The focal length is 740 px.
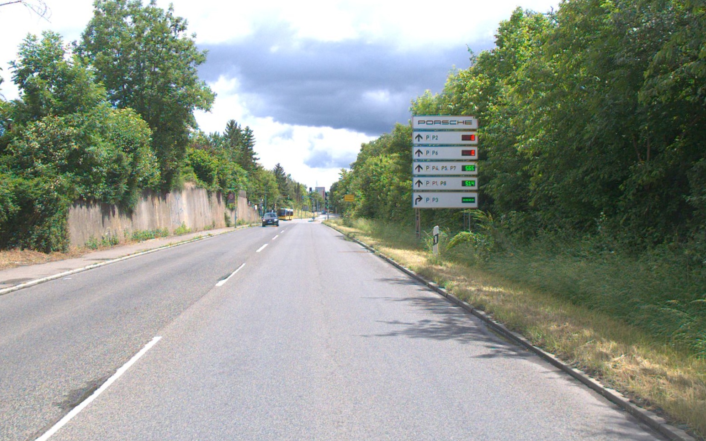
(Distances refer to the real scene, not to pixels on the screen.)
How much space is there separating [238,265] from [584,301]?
1027 cm

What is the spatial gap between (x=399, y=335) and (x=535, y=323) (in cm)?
173

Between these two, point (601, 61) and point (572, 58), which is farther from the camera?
point (572, 58)

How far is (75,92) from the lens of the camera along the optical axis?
25.0 metres

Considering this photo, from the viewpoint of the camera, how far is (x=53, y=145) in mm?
23797

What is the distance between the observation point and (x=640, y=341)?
8595mm

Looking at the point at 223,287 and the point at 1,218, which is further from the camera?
the point at 1,218

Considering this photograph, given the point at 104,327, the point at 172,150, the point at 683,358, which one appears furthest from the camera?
the point at 172,150

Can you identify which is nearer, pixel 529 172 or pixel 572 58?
pixel 572 58

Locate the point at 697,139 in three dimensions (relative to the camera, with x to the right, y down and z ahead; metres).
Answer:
(7.04, -1.58, 15.32)

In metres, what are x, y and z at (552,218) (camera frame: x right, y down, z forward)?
(5.89, -0.05, 22.03)

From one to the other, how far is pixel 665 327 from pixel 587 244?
8.99 metres

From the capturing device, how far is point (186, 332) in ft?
30.1

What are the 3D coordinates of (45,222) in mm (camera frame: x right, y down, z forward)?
(-9901, 51, 23453)

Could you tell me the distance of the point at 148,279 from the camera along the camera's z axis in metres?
16.9

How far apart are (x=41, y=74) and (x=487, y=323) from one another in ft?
66.7

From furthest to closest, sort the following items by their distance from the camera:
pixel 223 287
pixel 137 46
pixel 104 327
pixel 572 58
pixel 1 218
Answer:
pixel 137 46
pixel 1 218
pixel 572 58
pixel 223 287
pixel 104 327

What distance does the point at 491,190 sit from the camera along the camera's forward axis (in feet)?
83.0

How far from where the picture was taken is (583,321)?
10.0 metres

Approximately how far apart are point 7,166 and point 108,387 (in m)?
19.4

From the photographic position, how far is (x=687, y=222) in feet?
54.5

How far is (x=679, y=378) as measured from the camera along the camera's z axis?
6497 millimetres

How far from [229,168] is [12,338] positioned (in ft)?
204
